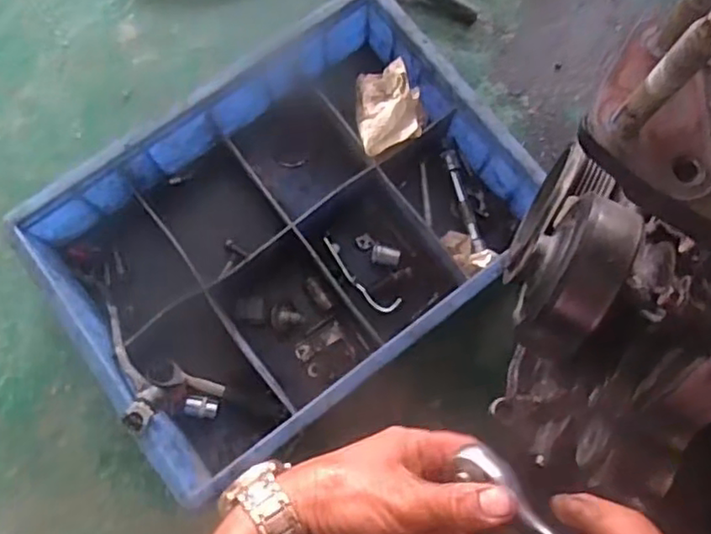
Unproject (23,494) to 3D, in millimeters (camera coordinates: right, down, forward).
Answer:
(-325, 222, 645)

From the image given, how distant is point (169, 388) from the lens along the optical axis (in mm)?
631

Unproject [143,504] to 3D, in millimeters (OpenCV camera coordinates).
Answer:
(-207, 231, 642)

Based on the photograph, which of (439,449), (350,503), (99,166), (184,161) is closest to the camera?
(350,503)

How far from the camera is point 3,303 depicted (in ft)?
2.21

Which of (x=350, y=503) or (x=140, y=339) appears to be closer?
(x=350, y=503)

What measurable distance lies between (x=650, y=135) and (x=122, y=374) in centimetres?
48.2

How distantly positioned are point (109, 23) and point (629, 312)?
0.67 metres

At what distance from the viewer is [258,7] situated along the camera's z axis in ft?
2.48

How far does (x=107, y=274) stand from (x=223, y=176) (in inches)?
6.28

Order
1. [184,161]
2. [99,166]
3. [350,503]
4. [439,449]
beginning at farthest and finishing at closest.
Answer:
[184,161]
[99,166]
[439,449]
[350,503]

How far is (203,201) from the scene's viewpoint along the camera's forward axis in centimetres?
71.5

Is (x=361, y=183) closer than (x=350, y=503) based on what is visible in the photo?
No

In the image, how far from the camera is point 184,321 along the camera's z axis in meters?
0.66

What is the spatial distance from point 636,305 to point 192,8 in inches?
25.03

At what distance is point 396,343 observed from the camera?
1.897 ft

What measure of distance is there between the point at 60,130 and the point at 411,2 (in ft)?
1.39

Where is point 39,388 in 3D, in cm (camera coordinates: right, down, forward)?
(-31.9, 12.2, 66.6)

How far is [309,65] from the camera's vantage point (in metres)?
0.67

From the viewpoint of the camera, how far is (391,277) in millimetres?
668

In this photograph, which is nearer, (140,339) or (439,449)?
(439,449)

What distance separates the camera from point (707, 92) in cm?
22.9

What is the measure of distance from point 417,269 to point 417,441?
331mm
